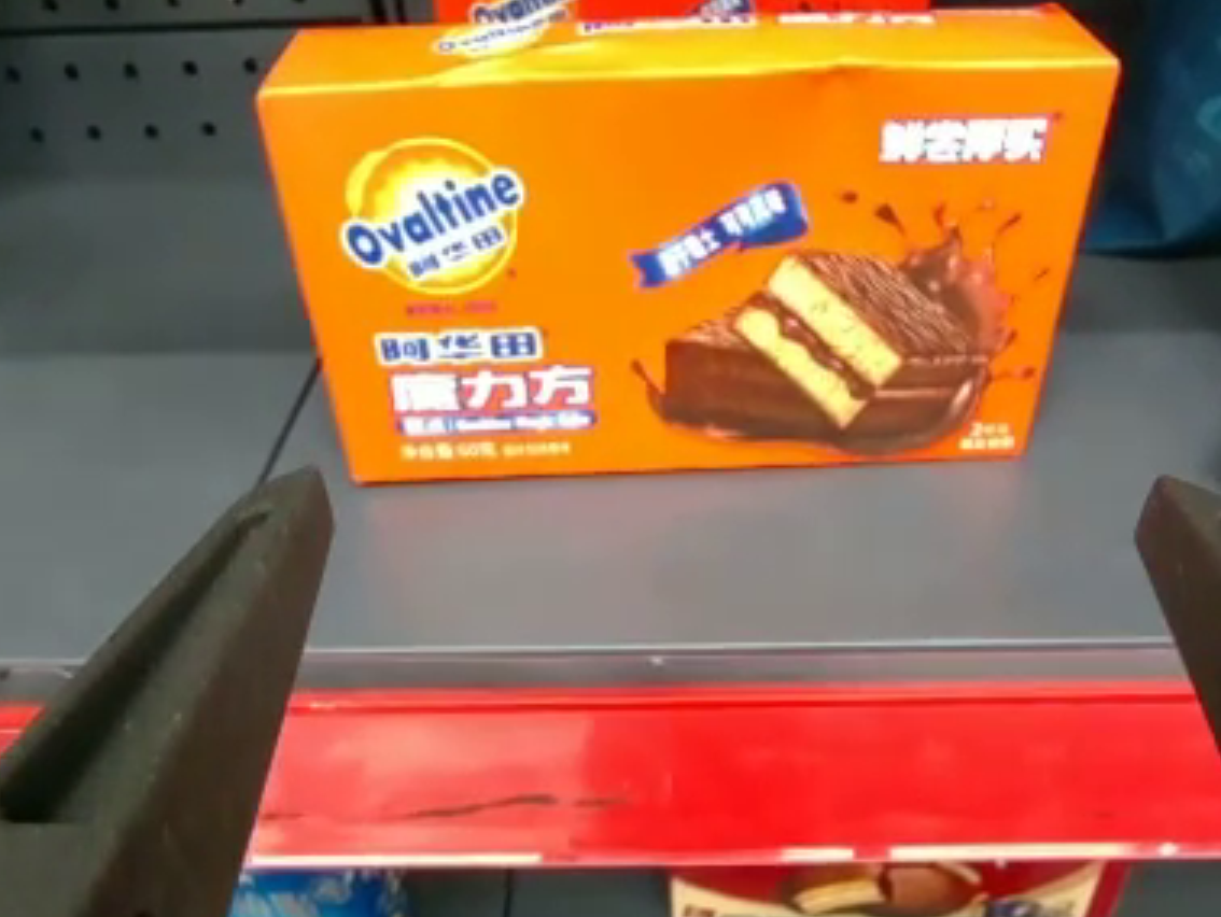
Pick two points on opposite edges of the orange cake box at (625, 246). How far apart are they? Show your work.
Physical span ≈ 17.7 cm
Opposite edges: (296, 256), (1078, 233)
Span in pixels = √((1078 - 296)² + (256 - 233)²) = 782 px
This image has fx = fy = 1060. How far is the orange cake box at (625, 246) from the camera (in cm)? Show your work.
Distance = focal length · physical span / span in pixels = 1060 · 17.7 / 782 = 24.0 cm
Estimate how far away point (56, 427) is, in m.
0.308
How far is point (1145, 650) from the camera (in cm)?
22.8
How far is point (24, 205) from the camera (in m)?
0.443
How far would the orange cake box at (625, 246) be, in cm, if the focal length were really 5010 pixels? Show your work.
Distance = focal length · physical span / span in pixels = 5010 · 17.7 / 782 = 113.4 cm
